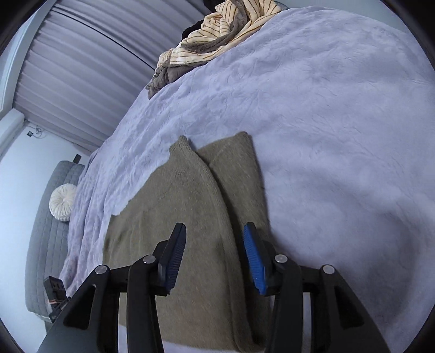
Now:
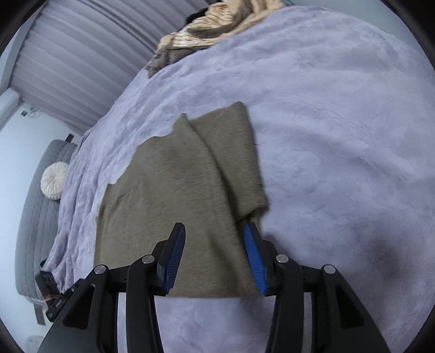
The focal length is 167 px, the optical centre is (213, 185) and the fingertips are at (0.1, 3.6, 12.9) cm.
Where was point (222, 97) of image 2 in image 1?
[224, 125]
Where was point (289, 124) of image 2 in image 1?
[306, 162]
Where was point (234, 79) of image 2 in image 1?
[235, 101]
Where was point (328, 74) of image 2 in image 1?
[348, 89]
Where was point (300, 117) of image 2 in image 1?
[319, 152]
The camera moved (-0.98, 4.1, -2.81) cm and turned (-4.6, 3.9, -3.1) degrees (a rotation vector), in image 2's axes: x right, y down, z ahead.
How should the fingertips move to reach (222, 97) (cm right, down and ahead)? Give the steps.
Same point in image 1: (224, 125)
Lens distortion: too large to triangulate
Estimated depth: about 24.8 cm
Right of the camera: about 1.6 cm
Down from the camera: about -14.4 cm
Offset = (right, down, depth) - fingertips = (1.6, -14.4, 24.8) - (0.1, 3.6, 12.9) = (1.5, -18.0, 11.9) cm
If I closed now, would that point be between the fingertips? no
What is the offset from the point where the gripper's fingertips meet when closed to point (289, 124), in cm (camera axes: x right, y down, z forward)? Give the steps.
Same point in image 1: (306, 162)
Lens distortion: too large to triangulate
Estimated depth: about 15.9 cm
Right of the camera: about 8.3 cm
Down from the camera: about -6.6 cm
Offset = (right, down, depth) - fingertips = (8.3, -6.6, 15.9) - (0.1, 3.6, 12.9) = (8.2, -10.2, 3.0) cm
If I closed now, would that point be between the fingertips? no
